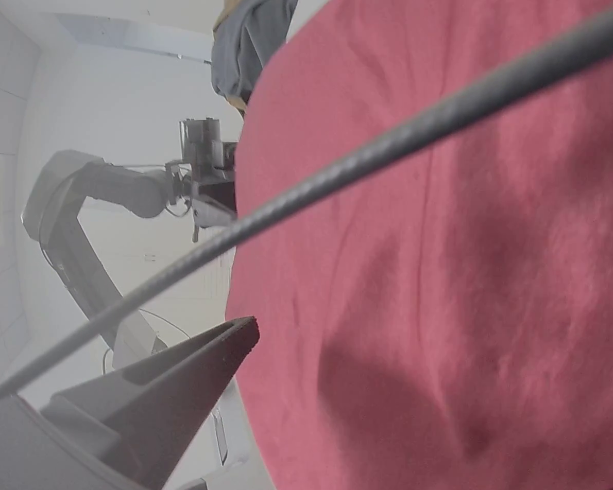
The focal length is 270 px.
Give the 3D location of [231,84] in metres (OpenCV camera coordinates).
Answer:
(-0.179, -0.330, 0.516)

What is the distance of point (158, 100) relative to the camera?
2.729 m

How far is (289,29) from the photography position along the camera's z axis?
1.329 ft

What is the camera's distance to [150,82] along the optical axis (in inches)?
106.58

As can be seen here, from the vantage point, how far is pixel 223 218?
24.6cm

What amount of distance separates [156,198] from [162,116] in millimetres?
3076

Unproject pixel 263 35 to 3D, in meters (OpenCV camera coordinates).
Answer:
(-0.103, -0.380, 0.415)

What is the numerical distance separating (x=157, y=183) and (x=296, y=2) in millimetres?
409

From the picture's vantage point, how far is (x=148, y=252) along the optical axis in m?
2.570

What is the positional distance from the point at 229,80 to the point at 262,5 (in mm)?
170

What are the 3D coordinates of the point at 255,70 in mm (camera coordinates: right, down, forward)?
(-118, -336, 470)

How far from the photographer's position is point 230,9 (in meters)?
0.449

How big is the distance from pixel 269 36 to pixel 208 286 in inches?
104.43

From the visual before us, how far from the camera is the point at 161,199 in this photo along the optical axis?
351mm

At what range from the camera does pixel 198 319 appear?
8.850 ft

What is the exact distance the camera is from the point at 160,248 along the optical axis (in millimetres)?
2620
